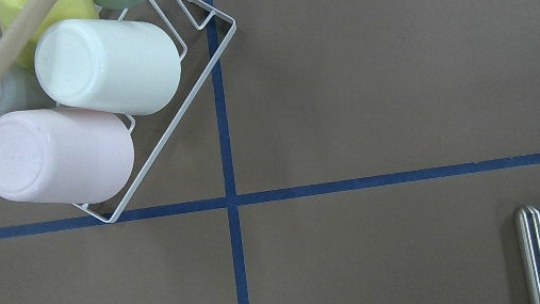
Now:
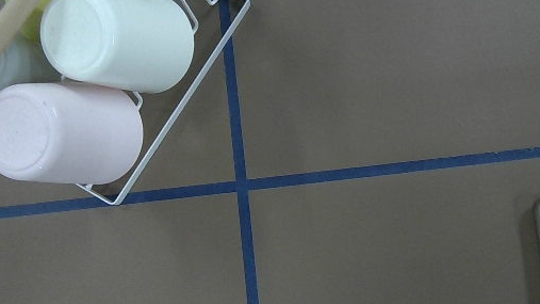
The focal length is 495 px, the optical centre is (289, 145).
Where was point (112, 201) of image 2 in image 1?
[107, 219]
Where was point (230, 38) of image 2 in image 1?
[218, 61]
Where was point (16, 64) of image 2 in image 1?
[13, 92]
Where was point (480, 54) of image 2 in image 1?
[458, 69]
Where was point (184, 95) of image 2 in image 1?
[175, 116]
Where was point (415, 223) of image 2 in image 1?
[400, 233]
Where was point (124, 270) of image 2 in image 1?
[120, 285]
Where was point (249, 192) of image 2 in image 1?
[239, 207]
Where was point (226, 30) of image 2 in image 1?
[213, 53]
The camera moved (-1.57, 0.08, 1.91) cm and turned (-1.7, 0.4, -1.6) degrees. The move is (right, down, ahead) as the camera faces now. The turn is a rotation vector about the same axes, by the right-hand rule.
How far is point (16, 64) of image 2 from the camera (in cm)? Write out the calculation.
Same point in image 1: (13, 92)
Lens distortion: small
With the camera's turn undone = (13, 92) rotated by (1.7, -0.4, 1.6) degrees = (9, 69)
Parallax in x = 9 - 16 = -7 px, too small to triangulate
Depth: about 31.3 cm
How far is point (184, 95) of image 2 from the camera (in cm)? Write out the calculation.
Same point in image 1: (175, 116)
Lens distortion: small
With the camera's turn undone = (175, 116) rotated by (1.7, -0.4, 1.6) degrees = (172, 98)
Parallax in x = 172 - 184 = -12 px
Pixels from centre = 172 - 289 = -117 px
Depth = (focal length * move right - pixels from centre * move ahead) / parallax = (495 * (-1.57) - (-117) * 1.91) / (-12) = (-777.15 - (-223.47)) / (-12) = -553.68 / (-12) = 46.1 cm
